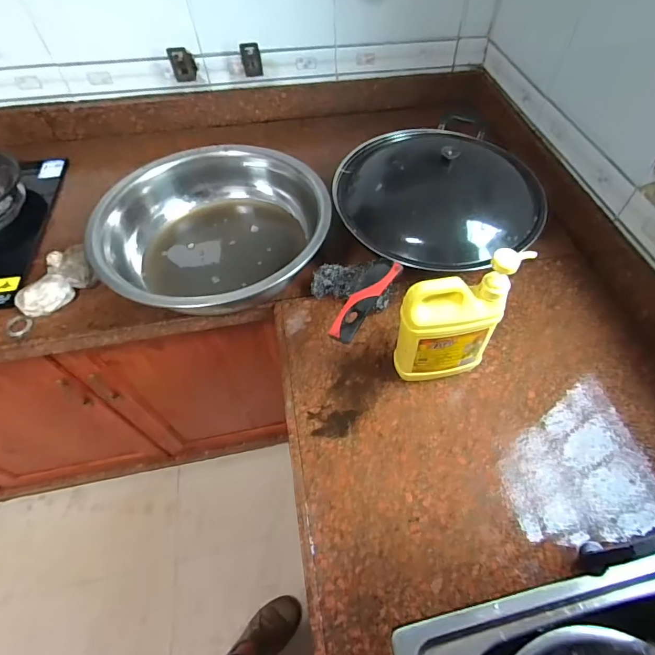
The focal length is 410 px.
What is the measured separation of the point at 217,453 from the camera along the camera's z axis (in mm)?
1296

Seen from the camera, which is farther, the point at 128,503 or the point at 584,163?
the point at 128,503

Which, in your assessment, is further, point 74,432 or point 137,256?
point 74,432

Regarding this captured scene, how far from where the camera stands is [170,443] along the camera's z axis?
1193mm

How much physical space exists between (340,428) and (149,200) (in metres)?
0.500

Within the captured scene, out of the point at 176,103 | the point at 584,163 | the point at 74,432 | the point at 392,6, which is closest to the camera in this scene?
the point at 584,163

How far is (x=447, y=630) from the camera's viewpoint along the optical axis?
465mm

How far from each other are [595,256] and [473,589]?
58.1 cm

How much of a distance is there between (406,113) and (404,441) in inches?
34.11

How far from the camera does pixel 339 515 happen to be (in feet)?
1.757

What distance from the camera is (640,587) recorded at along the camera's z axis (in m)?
0.490

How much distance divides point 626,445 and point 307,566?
445 mm

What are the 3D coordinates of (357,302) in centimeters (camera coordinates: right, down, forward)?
(4.1, -3.5, 53.8)

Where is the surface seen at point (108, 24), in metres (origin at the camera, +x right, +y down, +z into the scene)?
(-0.436, -0.611, 0.832)

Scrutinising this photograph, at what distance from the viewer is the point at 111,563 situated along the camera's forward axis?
120.0 centimetres

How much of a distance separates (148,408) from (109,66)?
0.753m

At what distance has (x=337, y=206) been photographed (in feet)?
2.289

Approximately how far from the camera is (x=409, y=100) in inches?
40.03

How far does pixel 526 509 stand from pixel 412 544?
0.155 metres

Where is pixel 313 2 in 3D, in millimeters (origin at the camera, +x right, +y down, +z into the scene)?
(-28, -686, 829)

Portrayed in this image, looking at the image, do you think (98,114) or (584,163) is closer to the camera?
(584,163)

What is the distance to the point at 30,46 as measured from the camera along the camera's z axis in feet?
2.766

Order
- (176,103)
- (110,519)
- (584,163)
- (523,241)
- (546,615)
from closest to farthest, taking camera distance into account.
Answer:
(546,615) → (523,241) → (584,163) → (176,103) → (110,519)
